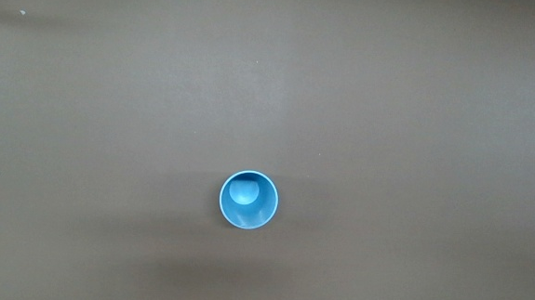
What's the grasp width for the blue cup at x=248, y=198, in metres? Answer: 0.088 m
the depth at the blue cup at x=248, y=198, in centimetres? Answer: It's 57.5 cm away.
